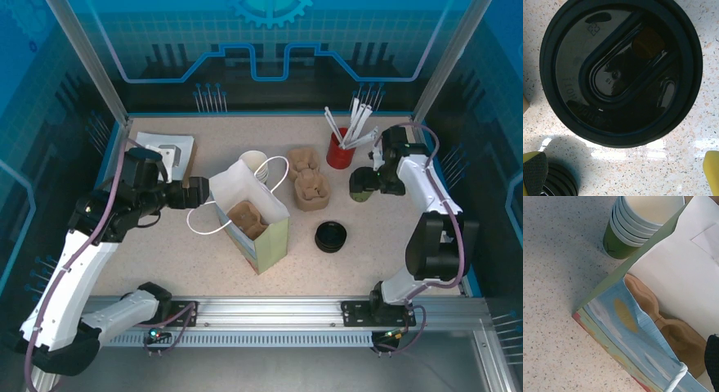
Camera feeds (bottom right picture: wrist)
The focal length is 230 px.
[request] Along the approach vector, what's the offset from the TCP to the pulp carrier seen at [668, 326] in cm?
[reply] around 21.8 centimeters
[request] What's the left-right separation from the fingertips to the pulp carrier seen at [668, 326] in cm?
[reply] right 11.9 centimeters
